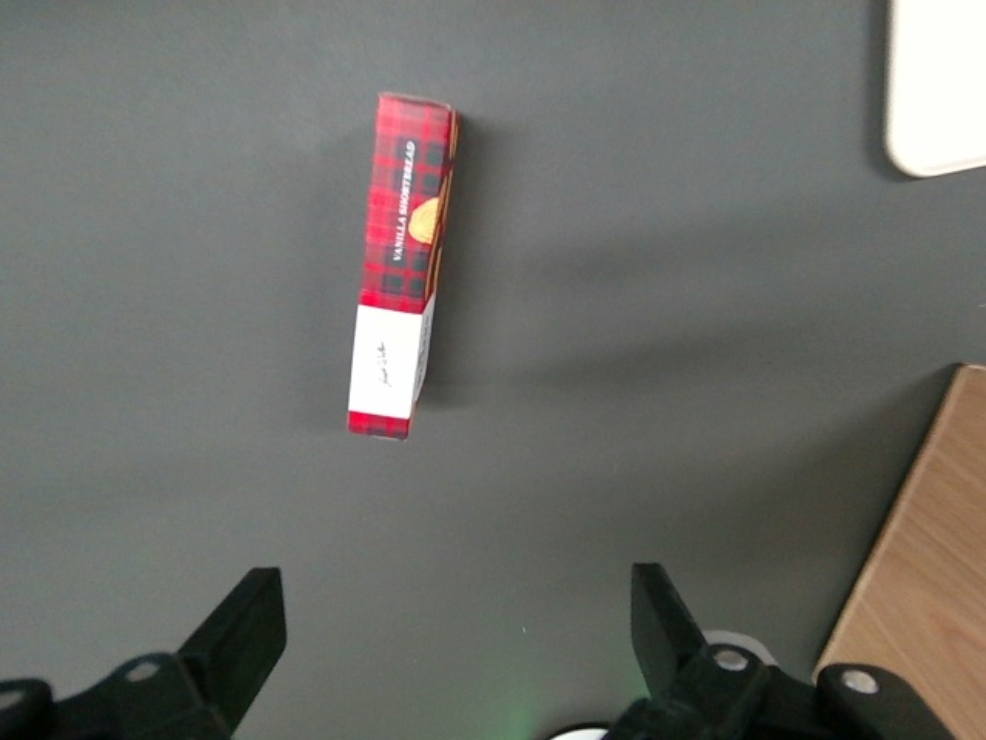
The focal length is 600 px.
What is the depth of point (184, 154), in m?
0.427
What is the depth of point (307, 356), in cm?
48.3
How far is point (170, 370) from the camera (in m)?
0.486
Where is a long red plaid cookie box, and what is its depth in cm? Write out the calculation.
Pixel: (416, 130)
Opposite edges: (376, 436), (420, 99)
Size in pixels = √((420 − 376)² + (436 − 99)²) = 340 px
True size ≈ 20.4 cm
Depth = focal length × true size / size in pixels = 600 × 20.4 / 340 = 36.0 cm
